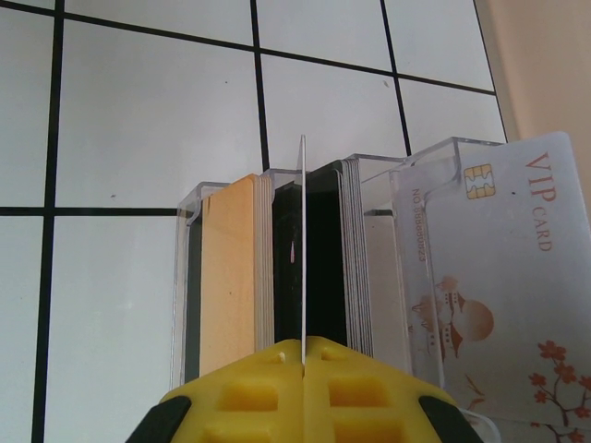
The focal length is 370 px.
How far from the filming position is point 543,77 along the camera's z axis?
0.954 feet

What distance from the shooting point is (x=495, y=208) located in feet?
0.36

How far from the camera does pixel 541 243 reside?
0.337 ft

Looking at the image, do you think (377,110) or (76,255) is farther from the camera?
(377,110)

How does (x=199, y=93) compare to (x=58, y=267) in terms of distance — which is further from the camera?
(x=199, y=93)

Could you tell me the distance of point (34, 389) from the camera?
0.458 feet

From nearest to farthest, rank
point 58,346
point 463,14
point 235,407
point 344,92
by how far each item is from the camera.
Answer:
point 235,407 → point 58,346 → point 344,92 → point 463,14

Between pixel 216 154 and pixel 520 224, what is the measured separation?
0.14 m

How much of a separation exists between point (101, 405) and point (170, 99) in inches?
5.71

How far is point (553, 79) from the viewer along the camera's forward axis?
285mm

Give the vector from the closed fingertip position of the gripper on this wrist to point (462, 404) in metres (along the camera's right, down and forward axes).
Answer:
(0.050, 0.021, 0.019)

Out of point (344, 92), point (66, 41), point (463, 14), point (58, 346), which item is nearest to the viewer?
point (58, 346)

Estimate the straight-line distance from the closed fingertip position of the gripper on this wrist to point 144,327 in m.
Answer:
0.10

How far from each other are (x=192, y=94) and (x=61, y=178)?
7.6cm

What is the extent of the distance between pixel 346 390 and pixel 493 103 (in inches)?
11.45

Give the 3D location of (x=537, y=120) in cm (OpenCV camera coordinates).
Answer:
(19.6, -8.5, 29.1)

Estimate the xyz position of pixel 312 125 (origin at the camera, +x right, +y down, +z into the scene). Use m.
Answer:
(0.010, -0.059, 0.217)

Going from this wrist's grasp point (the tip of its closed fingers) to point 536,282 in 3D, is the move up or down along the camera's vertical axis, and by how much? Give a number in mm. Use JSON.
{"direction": "up", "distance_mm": 18}

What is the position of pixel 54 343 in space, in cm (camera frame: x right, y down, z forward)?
(-9.7, 4.8, 14.5)

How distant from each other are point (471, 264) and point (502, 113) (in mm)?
234

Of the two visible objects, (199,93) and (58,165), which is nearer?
(58,165)

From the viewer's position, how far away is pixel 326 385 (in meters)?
0.07

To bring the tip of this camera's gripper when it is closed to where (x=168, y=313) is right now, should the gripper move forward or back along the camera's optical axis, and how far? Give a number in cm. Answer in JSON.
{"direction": "forward", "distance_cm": 7.1}

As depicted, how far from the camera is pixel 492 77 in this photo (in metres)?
0.29

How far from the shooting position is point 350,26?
0.811 ft

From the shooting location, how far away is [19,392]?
0.14 m

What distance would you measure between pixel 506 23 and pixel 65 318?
1.279ft
